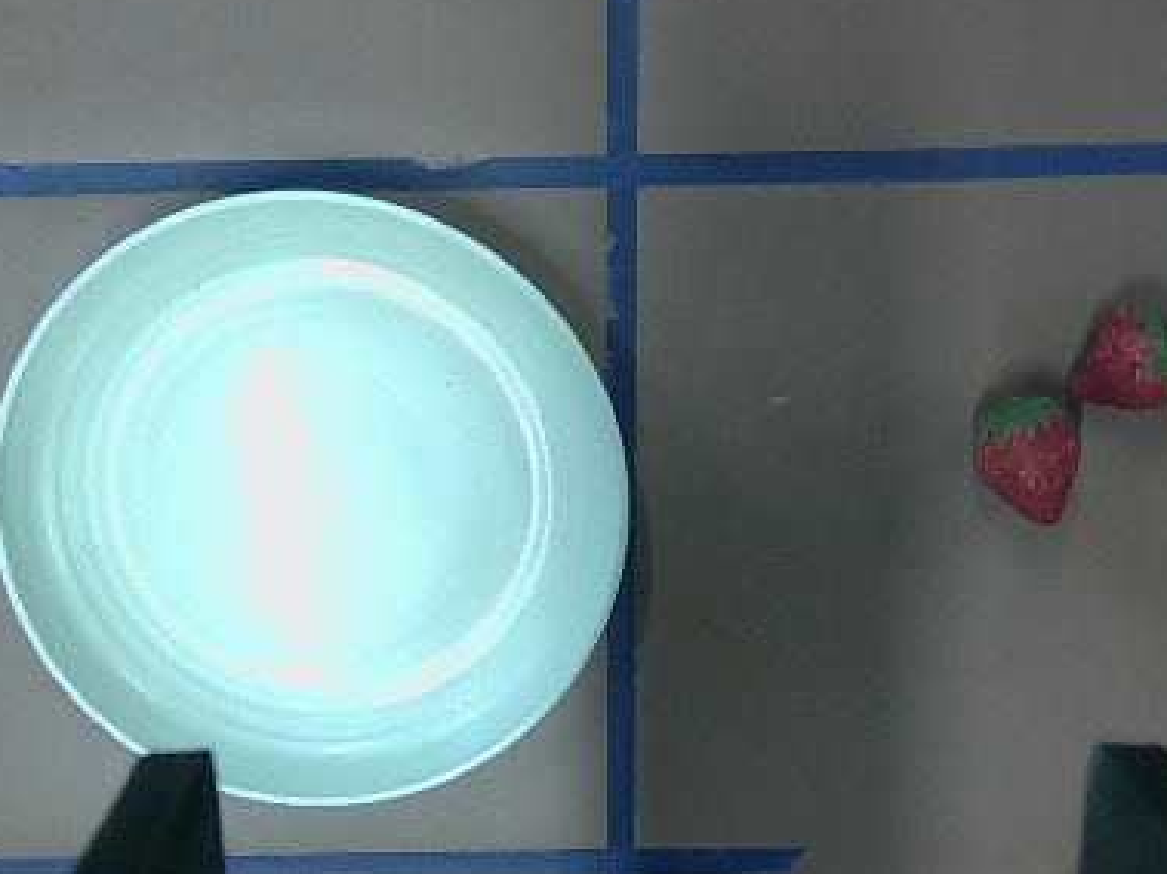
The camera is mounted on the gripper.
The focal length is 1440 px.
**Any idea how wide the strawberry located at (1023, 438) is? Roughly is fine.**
3 centimetres.

